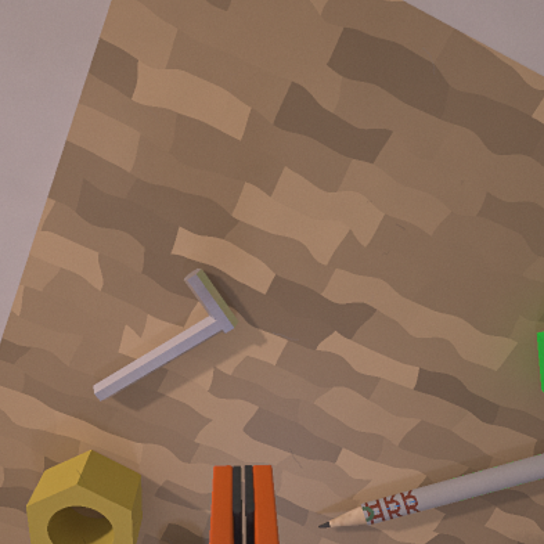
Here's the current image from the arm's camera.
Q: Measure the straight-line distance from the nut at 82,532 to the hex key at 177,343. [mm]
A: It comes to 93 mm.
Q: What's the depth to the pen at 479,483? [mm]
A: It's about 206 mm away.
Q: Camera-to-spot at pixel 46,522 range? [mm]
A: Roughly 187 mm from the viewpoint.
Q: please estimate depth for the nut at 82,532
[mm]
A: I'd say 204 mm.
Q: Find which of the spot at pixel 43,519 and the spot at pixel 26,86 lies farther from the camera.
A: The spot at pixel 43,519, it's more distant.
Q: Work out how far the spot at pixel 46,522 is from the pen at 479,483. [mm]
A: About 163 mm apart.
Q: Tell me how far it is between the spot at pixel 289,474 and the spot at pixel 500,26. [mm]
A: Looks like 168 mm.
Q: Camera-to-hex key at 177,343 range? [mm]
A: It's roughly 183 mm from the lens.
